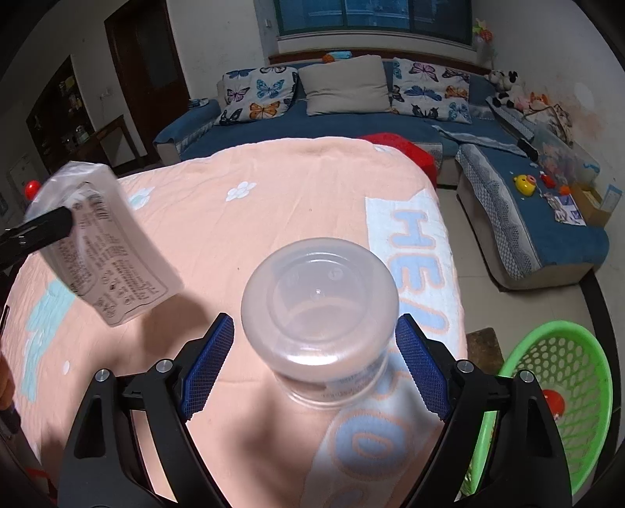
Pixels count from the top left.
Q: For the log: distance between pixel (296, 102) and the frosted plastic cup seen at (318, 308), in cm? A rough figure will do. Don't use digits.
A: One hundred eighty-two centimetres
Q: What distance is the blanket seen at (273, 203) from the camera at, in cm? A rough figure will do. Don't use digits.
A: Twenty-nine centimetres
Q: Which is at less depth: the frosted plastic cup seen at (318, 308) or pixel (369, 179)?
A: The frosted plastic cup seen at (318, 308)
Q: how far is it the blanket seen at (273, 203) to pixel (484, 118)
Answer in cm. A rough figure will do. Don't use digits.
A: One hundred ninety-three centimetres
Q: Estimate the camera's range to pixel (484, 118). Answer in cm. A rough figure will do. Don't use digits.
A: One hundred twenty-eight centimetres
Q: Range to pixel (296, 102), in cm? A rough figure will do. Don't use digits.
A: One hundred fifty-three centimetres
